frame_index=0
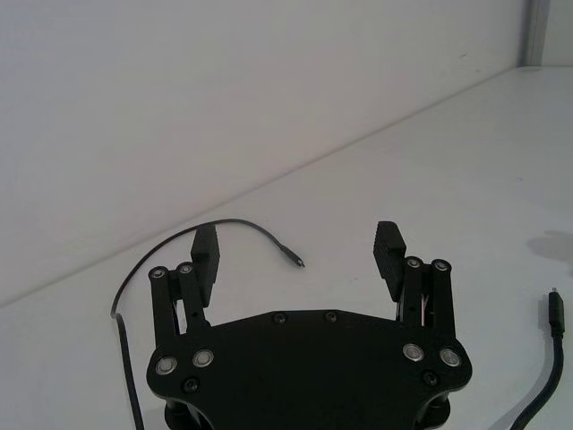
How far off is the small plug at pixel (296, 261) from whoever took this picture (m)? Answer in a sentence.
The small plug at pixel (296, 261) appears at a camera distance of 0.431 m.
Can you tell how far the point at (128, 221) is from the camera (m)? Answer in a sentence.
By my estimate, the point at (128, 221) is 0.478 m from the camera.
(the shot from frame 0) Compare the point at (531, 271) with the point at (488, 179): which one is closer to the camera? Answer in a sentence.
In the comparison between the point at (531, 271) and the point at (488, 179), the closer to the camera is the point at (531, 271).
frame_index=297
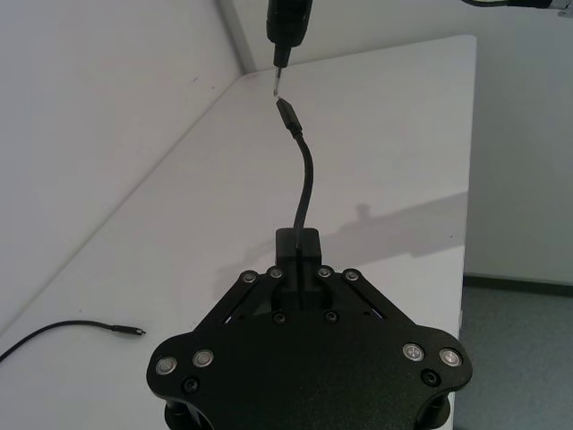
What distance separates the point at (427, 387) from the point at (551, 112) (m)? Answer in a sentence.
As the crow flies, the point at (427, 387) to the point at (551, 112) is 0.895 m.
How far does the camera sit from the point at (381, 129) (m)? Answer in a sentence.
From where the picture was taken, the point at (381, 129) is about 0.530 m away.
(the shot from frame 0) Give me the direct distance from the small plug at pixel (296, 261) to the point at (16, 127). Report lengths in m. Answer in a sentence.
From the small plug at pixel (296, 261) to the point at (16, 127) it is 0.339 m.
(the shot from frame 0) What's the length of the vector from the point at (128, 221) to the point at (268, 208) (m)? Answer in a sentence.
The vector from the point at (128, 221) to the point at (268, 208) has a length of 0.199 m.
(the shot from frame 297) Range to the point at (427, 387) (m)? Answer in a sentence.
Measured from the camera, the point at (427, 387) is 0.100 m away.
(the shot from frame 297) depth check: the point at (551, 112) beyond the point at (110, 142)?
yes
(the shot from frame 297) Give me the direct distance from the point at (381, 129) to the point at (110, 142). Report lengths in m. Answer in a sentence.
The real-world distance between the point at (381, 129) and the point at (110, 142) is approximately 0.456 m.
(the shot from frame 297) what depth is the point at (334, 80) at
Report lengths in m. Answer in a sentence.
The photo places the point at (334, 80) at a depth of 0.732 m.
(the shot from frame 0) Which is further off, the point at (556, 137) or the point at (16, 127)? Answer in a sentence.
In terms of distance to the camera, between the point at (556, 137) and the point at (16, 127) the larger belongs to the point at (556, 137).
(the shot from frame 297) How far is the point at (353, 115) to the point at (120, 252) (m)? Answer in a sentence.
The straight-line distance between the point at (353, 115) and the point at (120, 252) is 0.426 m.
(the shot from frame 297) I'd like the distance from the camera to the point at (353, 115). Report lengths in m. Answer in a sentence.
The depth of the point at (353, 115) is 0.589 m.
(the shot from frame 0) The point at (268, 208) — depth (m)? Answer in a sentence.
The distance between the lens and the point at (268, 208) is 0.544 m.
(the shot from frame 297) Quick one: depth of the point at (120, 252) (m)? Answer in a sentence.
The photo places the point at (120, 252) at a depth of 0.512 m.
